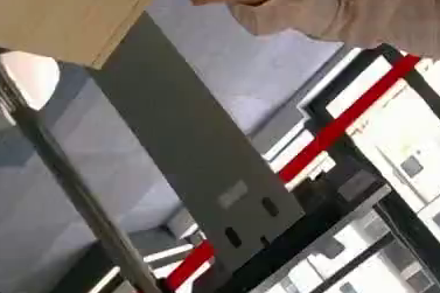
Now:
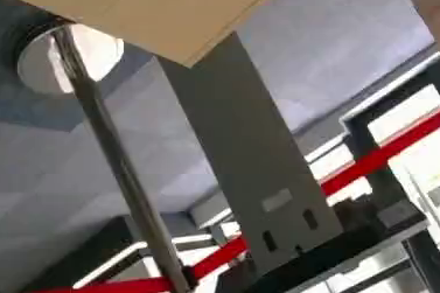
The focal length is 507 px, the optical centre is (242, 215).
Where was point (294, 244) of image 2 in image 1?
[259, 235]
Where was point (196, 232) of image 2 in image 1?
[176, 244]
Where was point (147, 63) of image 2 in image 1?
[87, 82]
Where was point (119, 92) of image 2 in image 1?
[65, 117]
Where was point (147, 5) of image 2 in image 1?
[24, 5]
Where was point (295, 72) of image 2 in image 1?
[243, 67]
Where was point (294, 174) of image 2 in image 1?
[247, 164]
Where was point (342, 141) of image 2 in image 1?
[304, 127]
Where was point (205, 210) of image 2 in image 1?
[181, 220]
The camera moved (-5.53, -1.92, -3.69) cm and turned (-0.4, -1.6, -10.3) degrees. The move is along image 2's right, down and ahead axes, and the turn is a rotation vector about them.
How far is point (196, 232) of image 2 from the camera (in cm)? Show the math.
In image 1: (176, 244)
Lens distortion: small
Corrected for the turn = (176, 244) rotated by (0.4, 1.6, 10.3) degrees = (187, 229)
Shift in x = 187 - 196 = -9 px, too small to triangulate
Depth ~ 392.6 cm
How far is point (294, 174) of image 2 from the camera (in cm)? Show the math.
In image 1: (247, 164)
Lens distortion: small
Corrected for the turn = (247, 164) rotated by (0.4, 1.6, 10.3) degrees = (270, 163)
Shift in x = 270 - 294 = -24 px
Pixels from centre = 270 - 242 = 28 px
Depth = (focal length * move right - pixels from centre * move ahead) / shift = (507 * (-5.53) - 28 * (-3.69)) / (-24) = (-2803.71 - (-103.32)) / (-24) = -2700.39 / (-24) = 112.5 cm
